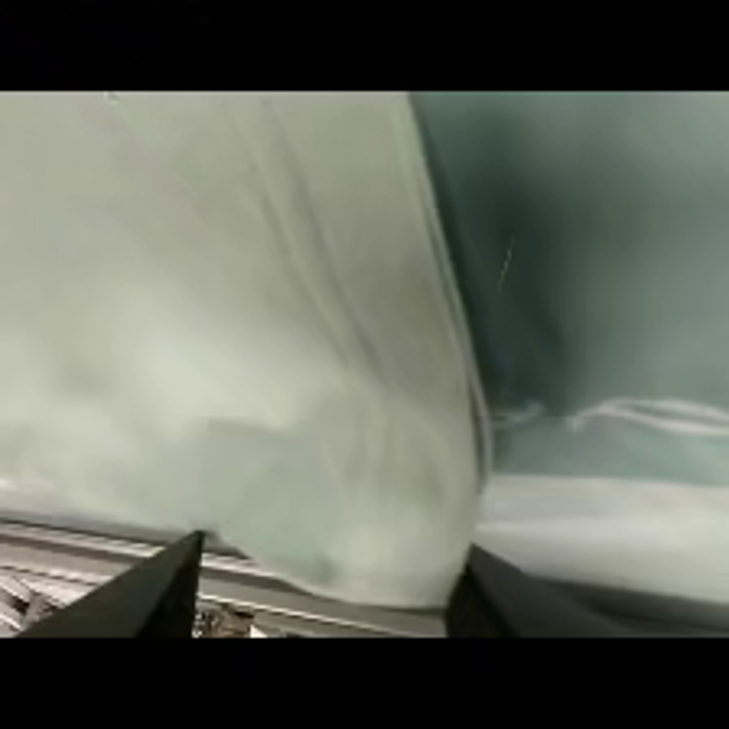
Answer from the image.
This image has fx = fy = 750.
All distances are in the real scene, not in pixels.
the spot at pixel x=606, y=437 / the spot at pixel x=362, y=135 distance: 7.2 centimetres
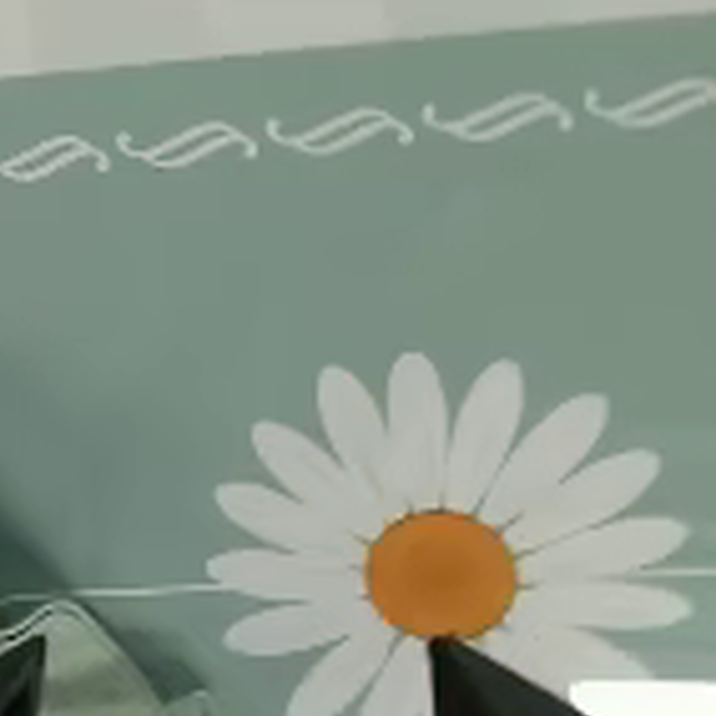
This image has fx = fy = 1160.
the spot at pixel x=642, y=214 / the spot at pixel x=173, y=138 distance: 10.9 centimetres
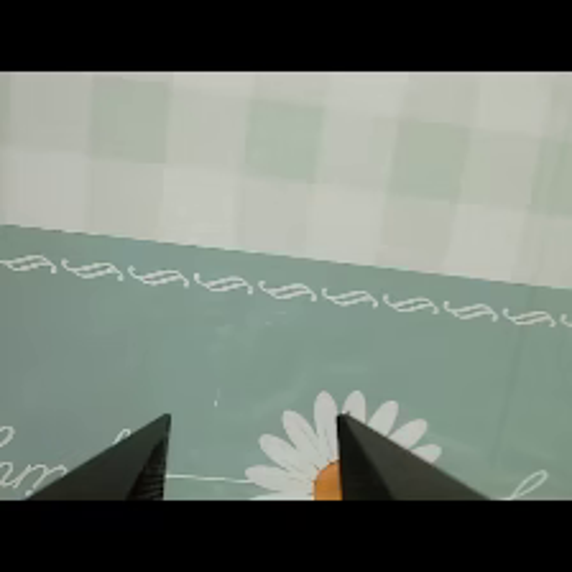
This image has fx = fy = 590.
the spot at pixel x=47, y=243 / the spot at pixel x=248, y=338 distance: 12.0 centimetres
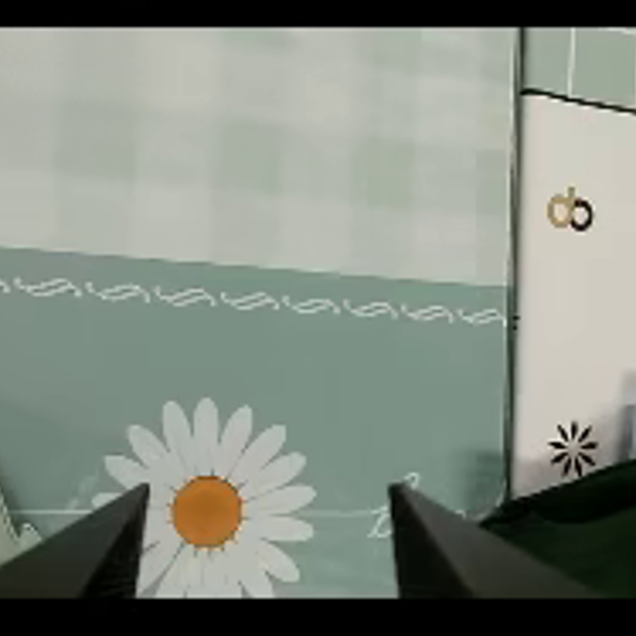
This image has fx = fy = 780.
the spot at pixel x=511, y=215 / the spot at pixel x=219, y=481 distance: 24.0 centimetres
